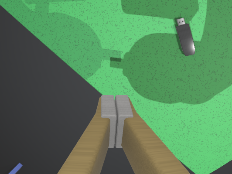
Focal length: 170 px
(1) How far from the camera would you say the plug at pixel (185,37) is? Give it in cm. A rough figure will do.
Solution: Depth: 15 cm.
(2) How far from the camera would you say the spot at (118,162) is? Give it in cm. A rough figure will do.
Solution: Depth: 127 cm.
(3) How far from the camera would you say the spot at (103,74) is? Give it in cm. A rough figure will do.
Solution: Depth: 20 cm.
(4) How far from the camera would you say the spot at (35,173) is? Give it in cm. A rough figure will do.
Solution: Depth: 183 cm.
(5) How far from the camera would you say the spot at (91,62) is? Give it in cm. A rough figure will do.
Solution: Depth: 20 cm.
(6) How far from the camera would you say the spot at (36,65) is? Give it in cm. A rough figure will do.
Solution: Depth: 113 cm.
